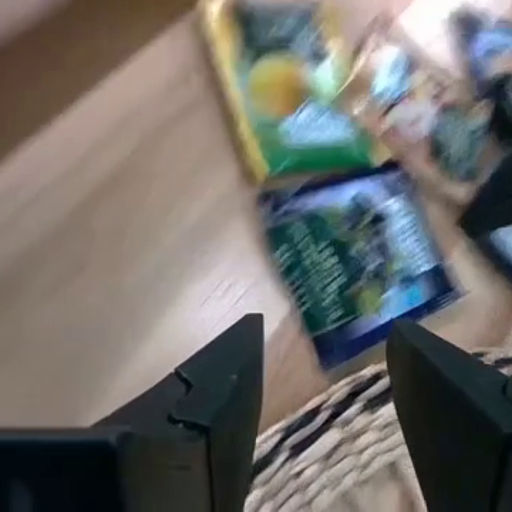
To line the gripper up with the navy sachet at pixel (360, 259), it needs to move 14 mm to the right.
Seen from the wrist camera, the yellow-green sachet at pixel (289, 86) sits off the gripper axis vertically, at 58 mm up.
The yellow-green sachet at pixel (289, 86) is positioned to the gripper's left.
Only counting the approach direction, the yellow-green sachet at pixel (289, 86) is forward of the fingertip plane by 93 mm.
